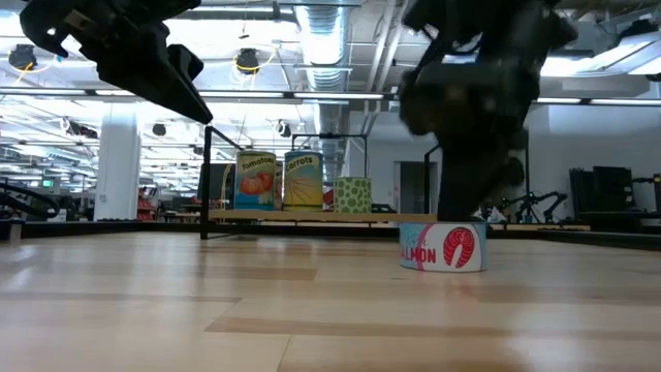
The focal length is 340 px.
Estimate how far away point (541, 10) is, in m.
0.284
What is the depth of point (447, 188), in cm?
26.8
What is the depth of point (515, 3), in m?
0.291
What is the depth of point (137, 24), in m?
0.259
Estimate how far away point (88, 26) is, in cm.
23.6
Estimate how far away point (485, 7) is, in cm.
27.6
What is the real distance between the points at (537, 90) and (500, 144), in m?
0.089
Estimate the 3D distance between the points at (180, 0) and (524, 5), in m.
0.302
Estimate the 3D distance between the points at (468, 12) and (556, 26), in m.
0.083
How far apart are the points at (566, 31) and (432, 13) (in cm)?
12.6
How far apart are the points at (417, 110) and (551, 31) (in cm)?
12.5
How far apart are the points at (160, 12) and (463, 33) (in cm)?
27.4
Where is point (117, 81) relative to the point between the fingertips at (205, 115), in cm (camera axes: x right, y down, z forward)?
-5.9, -2.1, -3.2
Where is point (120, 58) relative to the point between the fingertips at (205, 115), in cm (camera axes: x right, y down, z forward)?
-5.1, -3.6, -4.0
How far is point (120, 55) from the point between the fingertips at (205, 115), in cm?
7.5
